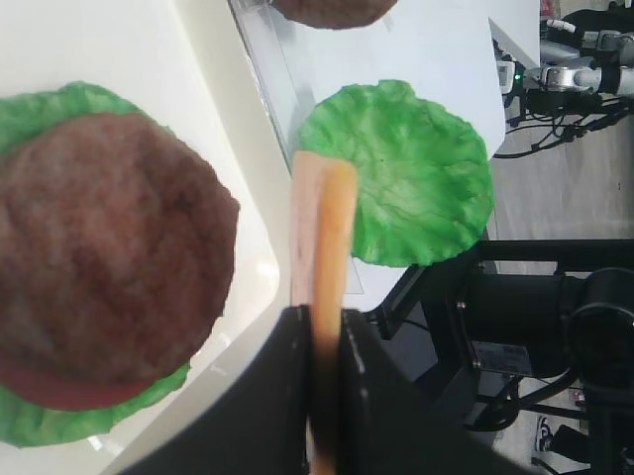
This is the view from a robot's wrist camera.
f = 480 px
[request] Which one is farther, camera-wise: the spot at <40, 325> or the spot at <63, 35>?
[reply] the spot at <63, 35>
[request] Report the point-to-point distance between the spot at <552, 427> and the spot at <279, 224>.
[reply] about 339 centimeters
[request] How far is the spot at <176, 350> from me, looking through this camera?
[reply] about 16 centimeters
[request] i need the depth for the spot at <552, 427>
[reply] about 302 centimeters
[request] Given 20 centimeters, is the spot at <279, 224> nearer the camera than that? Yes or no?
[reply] no
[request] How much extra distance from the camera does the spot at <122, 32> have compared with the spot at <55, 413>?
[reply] about 4 centimeters
